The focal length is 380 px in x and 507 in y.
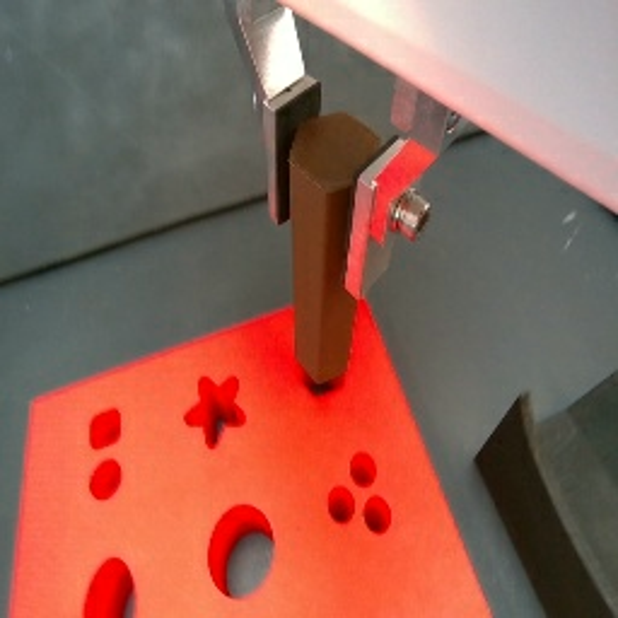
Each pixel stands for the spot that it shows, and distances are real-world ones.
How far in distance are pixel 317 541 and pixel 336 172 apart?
0.485 feet

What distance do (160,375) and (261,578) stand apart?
117 millimetres

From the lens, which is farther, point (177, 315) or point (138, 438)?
point (177, 315)

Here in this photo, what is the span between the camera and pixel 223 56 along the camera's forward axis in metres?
0.361

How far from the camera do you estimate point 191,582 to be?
19.4 cm

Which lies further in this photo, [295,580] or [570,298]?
[570,298]

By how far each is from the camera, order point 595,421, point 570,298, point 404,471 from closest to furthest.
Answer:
1. point 404,471
2. point 595,421
3. point 570,298

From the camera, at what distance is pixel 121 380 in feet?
0.817

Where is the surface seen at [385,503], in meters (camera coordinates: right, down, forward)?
(0.047, 0.080, 0.211)

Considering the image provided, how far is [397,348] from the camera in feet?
1.023

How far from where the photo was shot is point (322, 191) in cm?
12.4

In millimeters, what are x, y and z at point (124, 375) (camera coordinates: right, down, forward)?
(-118, 32, 251)

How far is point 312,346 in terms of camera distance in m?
0.183

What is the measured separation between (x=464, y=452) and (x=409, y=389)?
51 millimetres

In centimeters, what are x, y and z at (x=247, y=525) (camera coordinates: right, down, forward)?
(-3.4, 9.9, 23.4)

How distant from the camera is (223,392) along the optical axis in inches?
9.78

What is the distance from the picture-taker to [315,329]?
171mm

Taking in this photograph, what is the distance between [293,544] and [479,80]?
0.187 meters

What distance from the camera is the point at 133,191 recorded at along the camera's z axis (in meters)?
0.362

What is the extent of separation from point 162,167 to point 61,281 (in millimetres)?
126

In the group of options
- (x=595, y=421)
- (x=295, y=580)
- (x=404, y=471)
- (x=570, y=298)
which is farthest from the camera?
(x=570, y=298)

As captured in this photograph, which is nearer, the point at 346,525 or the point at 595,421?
the point at 346,525

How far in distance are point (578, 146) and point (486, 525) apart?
241 mm
